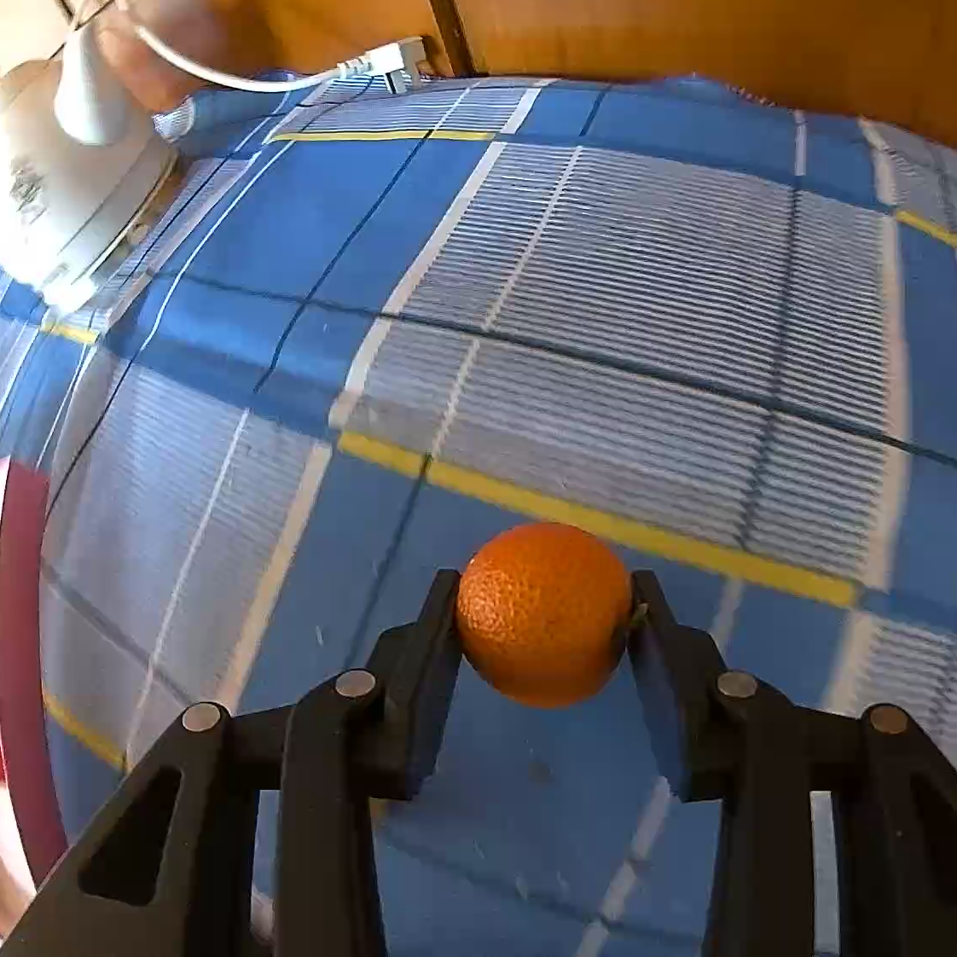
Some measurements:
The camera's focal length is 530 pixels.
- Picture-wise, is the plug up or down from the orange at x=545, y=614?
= up
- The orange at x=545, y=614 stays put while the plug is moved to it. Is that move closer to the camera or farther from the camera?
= closer
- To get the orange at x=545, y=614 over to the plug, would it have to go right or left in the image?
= left
